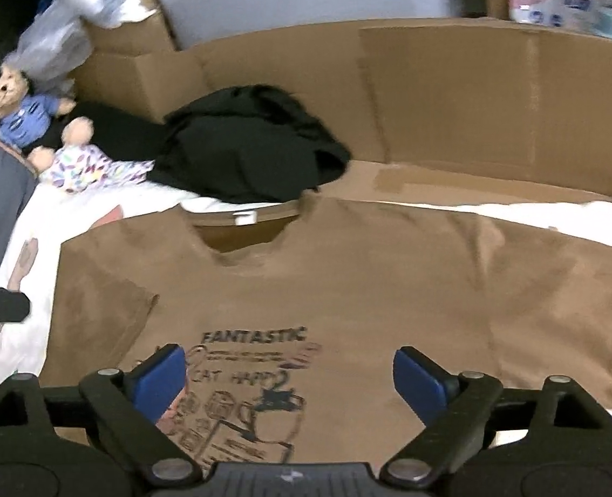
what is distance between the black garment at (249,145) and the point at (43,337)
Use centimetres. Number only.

41.4

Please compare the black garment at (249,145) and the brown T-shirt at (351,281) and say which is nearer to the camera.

brown T-shirt

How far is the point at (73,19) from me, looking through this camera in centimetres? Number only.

52.8

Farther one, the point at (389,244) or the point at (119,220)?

point at (119,220)

